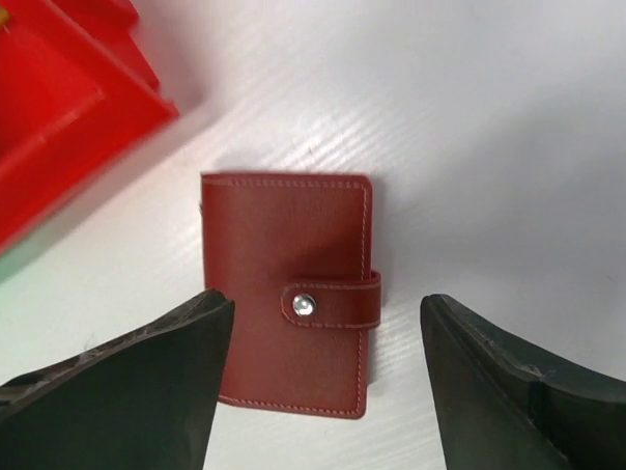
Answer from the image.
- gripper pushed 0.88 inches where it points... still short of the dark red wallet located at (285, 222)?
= Yes
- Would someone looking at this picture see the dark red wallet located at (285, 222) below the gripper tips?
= No
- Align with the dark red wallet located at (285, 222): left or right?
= left
